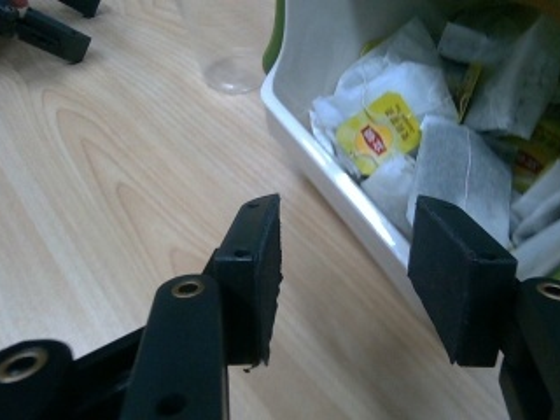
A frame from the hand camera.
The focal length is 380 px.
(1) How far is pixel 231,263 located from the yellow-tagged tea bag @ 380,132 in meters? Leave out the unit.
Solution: 0.108
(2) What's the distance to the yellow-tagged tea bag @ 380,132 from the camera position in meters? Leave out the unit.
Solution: 0.157
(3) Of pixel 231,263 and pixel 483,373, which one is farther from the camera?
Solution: pixel 483,373
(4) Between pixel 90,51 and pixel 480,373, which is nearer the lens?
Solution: pixel 480,373
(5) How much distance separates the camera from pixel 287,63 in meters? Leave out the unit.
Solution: 0.169
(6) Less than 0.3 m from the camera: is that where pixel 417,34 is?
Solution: Yes.
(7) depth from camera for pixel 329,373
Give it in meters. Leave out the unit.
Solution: 0.156
